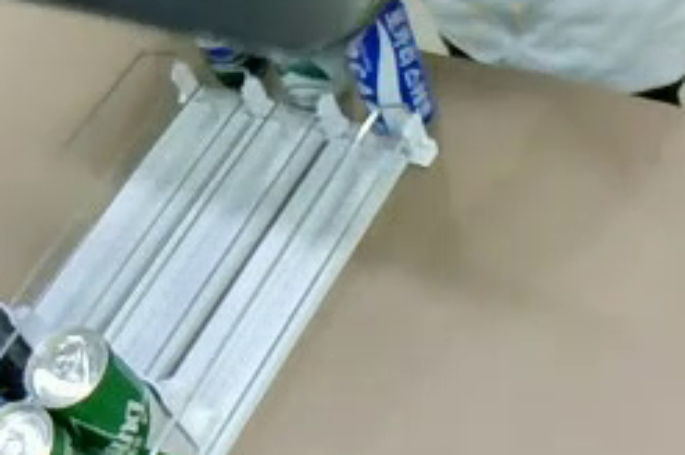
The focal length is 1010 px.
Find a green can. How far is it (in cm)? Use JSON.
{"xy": [76, 375], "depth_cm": 53.7}
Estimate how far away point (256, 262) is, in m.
0.72
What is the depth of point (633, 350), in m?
0.61
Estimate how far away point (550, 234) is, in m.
0.67
